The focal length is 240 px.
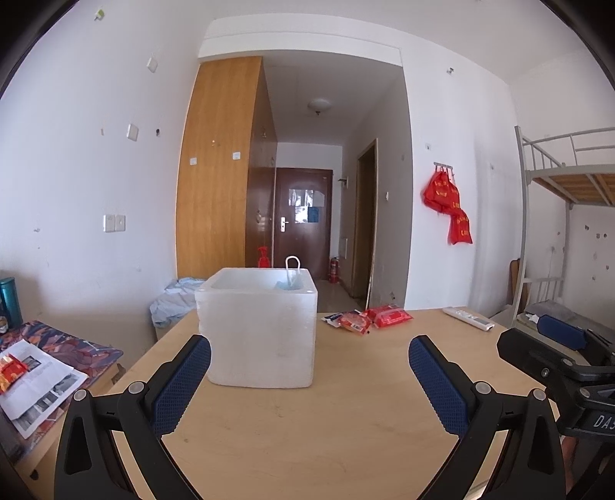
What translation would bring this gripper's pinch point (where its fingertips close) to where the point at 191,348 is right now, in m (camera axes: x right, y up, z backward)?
(-0.052, -0.001, 0.039)

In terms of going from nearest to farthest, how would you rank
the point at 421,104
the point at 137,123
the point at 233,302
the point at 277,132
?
1. the point at 233,302
2. the point at 137,123
3. the point at 421,104
4. the point at 277,132

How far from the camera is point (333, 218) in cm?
422.6

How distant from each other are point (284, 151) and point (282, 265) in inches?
83.26

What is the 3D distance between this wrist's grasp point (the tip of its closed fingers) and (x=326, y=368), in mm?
310

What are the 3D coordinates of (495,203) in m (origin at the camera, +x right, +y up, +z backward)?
(1.803, 0.622, -1.696)

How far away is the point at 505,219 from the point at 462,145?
2.817 ft

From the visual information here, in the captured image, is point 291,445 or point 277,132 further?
point 277,132

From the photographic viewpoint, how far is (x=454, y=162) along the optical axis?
1.61 m

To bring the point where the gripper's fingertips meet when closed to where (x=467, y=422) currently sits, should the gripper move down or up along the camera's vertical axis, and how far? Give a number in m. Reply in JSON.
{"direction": "down", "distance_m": 0.017}

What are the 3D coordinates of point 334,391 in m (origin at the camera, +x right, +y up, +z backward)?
(0.040, -0.194, -0.334)

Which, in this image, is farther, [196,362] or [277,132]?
[277,132]

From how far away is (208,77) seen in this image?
55.89 inches

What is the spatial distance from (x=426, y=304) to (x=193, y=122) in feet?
8.11

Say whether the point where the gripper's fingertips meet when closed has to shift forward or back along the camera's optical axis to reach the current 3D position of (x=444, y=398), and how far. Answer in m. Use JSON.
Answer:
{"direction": "back", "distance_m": 0.061}

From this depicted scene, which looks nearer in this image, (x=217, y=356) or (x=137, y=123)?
(x=217, y=356)

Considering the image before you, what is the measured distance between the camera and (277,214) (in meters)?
4.13

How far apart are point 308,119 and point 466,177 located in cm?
230.6

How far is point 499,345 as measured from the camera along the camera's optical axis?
0.321 feet

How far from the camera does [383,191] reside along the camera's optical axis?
2239 millimetres

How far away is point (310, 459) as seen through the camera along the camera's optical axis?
203 millimetres

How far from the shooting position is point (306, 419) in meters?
0.27

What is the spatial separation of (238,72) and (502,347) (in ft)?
7.53

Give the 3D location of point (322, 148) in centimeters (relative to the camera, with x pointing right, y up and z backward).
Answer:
(24.9, 220.9, -398.7)

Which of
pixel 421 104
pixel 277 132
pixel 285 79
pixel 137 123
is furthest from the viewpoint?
pixel 277 132

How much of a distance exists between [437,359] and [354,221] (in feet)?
10.93

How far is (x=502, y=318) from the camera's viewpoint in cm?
168.2
